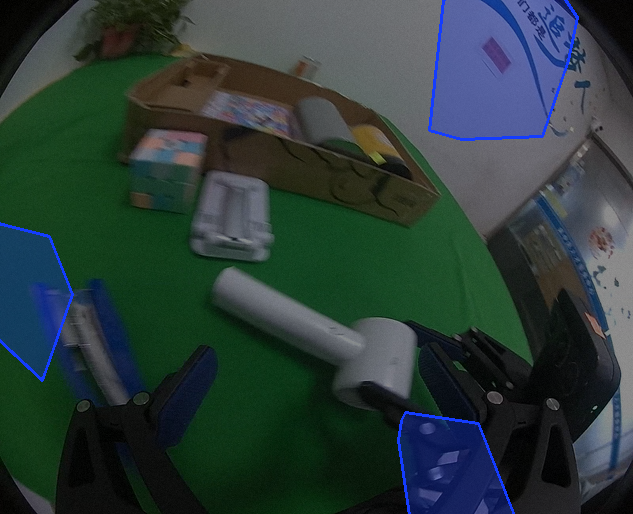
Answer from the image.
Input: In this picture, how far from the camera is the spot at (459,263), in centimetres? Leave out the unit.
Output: 44.2
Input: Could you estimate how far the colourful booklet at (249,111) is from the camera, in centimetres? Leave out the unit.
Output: 30.5
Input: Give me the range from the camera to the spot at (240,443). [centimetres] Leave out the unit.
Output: 13.4
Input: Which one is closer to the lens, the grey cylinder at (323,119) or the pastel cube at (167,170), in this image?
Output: pastel cube
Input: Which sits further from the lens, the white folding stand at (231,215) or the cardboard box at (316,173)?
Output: cardboard box
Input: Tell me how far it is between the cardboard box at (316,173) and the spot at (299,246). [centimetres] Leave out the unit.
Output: 10.1
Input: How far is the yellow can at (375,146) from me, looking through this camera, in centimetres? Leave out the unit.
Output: 30.7
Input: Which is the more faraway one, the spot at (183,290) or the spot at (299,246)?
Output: spot at (299,246)
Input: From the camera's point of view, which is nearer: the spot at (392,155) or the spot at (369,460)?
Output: spot at (369,460)
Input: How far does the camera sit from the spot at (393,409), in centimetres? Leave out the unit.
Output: 11.9
